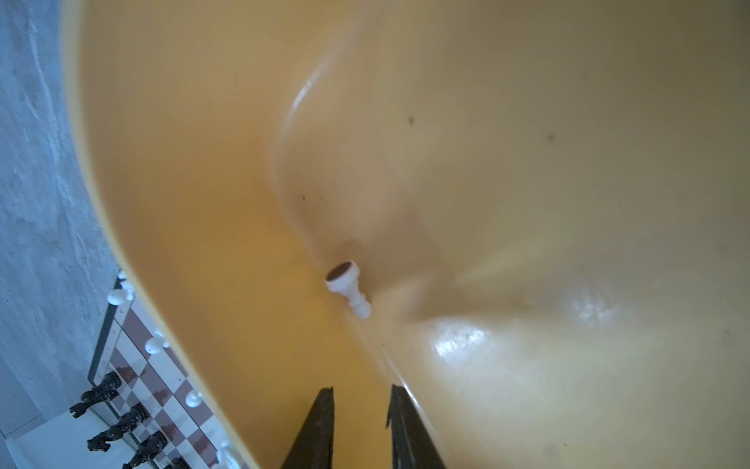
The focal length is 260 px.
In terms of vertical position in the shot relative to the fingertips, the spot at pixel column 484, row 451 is further down.
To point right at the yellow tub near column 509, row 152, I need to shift 50 mm to the right and 76 mm up.
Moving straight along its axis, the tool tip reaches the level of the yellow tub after 29 mm.
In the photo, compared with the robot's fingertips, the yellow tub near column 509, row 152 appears higher.
